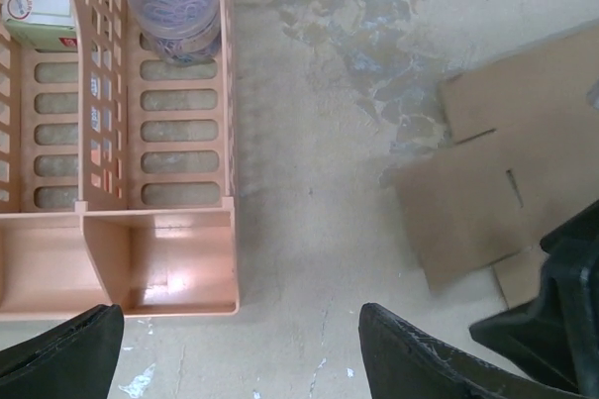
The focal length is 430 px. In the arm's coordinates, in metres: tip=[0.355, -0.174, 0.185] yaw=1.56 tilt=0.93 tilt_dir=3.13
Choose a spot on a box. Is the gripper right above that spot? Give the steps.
Box: pixel (37, 20)
Spot straight below the gripper: (246, 298)
Offset right in the picture ≈ -0.146 m
Offset up in the picture ≈ 0.190 m
Picture right, in the arm's axes = (cos(yaw), sin(yaw)) = (cos(1.56), sin(1.56)) = (0.011, 1.000)
Picture up, in the arm's axes = (-sin(yaw), cos(yaw)) = (-1.000, 0.011)
Move = offset right · picture right + offset up · picture up = -0.146 · (0.011, 1.000) + 0.190 · (-1.000, 0.011) = (-0.192, -0.144) m
New position = tip + move = (0.355, -0.174) + (-0.192, -0.144) = (0.163, -0.318) m
Distance to move = √((-0.192)² + (-0.144)²) = 0.240 m
Lined up (within 0.02 m)? 0.240 ≥ 0.02, so no
